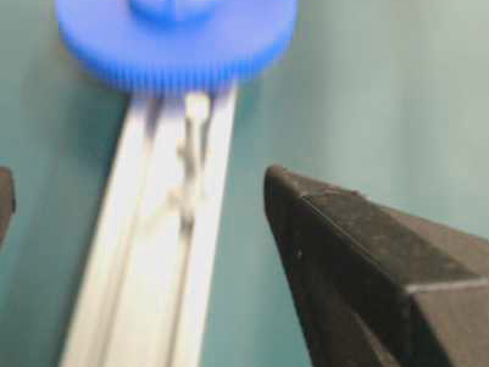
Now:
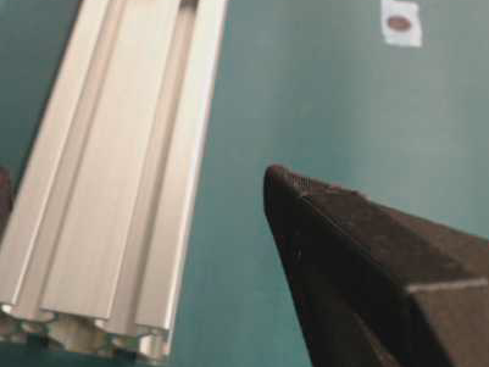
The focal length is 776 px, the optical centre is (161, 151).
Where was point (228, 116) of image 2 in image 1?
[221, 335]
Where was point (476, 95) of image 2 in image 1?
hidden
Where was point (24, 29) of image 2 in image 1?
[46, 251]
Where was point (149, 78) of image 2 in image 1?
[152, 313]
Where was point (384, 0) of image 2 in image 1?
hidden
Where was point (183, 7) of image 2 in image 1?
[181, 237]
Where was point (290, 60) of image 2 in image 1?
[275, 277]
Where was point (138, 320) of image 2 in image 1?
out of view
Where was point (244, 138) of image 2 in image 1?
[235, 357]
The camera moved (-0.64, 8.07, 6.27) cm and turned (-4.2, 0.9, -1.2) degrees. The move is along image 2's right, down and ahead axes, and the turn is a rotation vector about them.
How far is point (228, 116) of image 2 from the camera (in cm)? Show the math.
Match in image 1: (221, 335)
Lens distortion: small
With the camera's turn undone = (221, 335) rotated by (4.2, -0.9, 1.2) degrees = (205, 277)
Shift in y = 277 - 116 = 161 px
Pixels from centre = 277 - 151 = 126 px
Depth = (focal length * move down - pixels from centre * move ahead) / shift = (776 * 8.07 - 126 * 6.27) / 161 = (6262.32 - 790.02) / 161 = 5472.3 / 161 = 34.0 cm
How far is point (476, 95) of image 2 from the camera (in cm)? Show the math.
Match in image 1: hidden, so can't triangulate
Depth ~ 35.0 cm
